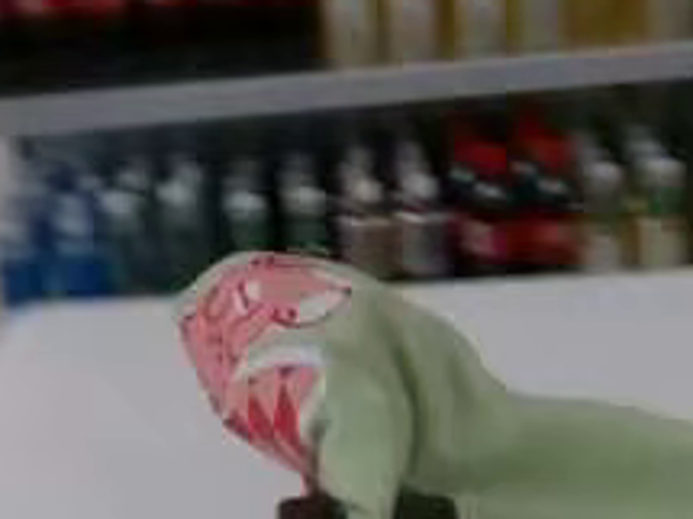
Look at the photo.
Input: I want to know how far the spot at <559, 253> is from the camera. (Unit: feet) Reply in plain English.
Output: Maybe 4.3 ft.
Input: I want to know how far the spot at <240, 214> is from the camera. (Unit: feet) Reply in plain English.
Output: Maybe 4.2 ft.
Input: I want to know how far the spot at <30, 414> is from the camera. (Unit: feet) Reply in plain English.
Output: Maybe 1.6 ft.
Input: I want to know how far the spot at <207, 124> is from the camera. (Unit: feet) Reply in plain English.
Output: Maybe 4.8 ft.
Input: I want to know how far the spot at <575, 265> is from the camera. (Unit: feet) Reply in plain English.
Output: Maybe 4.3 ft.
